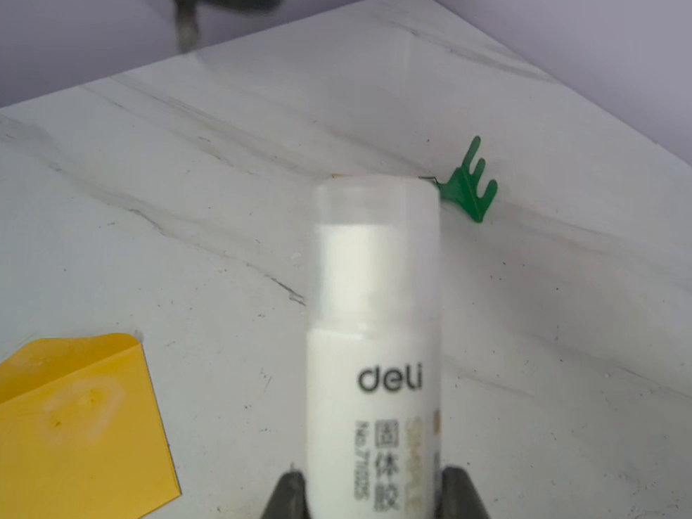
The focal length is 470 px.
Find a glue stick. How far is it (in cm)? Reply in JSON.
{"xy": [374, 337], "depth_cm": 7.7}
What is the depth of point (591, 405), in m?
0.344
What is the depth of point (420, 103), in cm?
56.9
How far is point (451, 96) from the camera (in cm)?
58.1
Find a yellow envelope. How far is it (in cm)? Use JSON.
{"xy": [69, 455], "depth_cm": 30.4}
